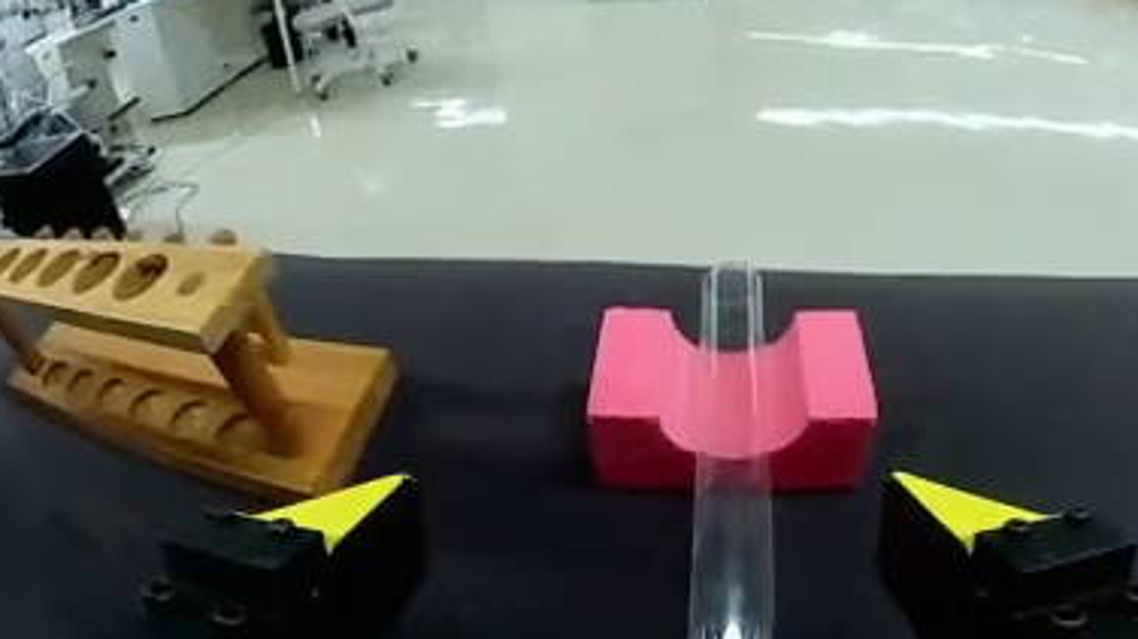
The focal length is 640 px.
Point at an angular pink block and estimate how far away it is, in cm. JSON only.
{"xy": [652, 410], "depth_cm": 16.9}
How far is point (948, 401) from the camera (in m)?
0.209
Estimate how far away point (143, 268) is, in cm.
15.3
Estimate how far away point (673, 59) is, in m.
2.744
